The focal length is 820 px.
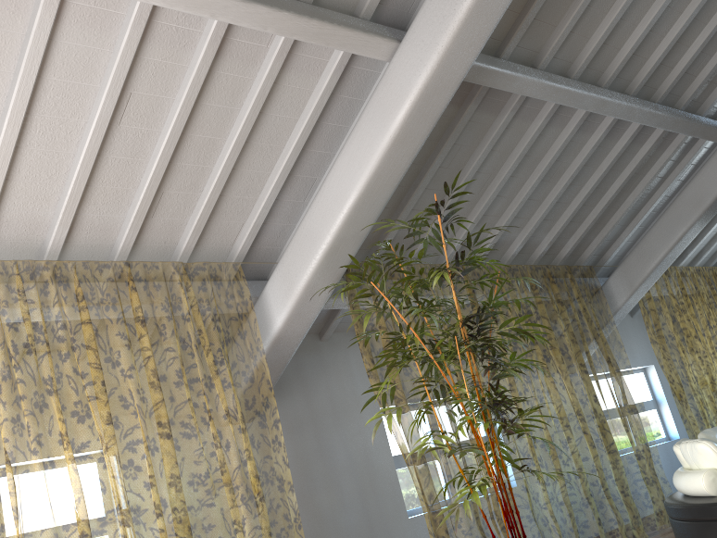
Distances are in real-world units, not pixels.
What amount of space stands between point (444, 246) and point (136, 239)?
186 cm

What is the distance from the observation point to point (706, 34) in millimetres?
6639

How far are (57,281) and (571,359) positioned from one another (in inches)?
278

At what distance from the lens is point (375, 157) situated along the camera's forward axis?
15.5ft

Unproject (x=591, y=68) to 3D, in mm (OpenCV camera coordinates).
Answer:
(1752, -1512, 6216)

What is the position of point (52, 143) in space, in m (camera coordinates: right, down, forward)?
(-1.57, -0.64, 4.19)

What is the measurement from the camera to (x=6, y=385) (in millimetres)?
10580

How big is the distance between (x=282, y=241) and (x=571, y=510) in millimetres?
8908

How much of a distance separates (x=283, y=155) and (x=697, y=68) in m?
3.98

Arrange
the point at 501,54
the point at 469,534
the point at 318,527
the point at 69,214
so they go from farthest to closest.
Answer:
the point at 469,534
the point at 318,527
the point at 501,54
the point at 69,214

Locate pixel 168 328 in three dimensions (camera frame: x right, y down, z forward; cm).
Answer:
(-247, 77, 1060)

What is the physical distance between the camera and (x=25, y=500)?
397 inches

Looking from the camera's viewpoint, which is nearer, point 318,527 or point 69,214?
point 69,214

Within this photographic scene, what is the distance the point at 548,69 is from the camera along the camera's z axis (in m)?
5.95

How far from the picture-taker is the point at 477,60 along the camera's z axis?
16.8ft

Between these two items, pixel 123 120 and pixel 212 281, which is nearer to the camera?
pixel 123 120

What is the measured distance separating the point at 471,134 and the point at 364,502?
2.97m

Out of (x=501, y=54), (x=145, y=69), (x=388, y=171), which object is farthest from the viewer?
(x=501, y=54)

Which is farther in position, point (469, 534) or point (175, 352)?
point (175, 352)

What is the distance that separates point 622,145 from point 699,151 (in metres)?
1.33

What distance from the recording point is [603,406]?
12.1 meters

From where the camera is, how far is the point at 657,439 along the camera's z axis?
996 cm

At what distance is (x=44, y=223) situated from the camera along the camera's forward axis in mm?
4524
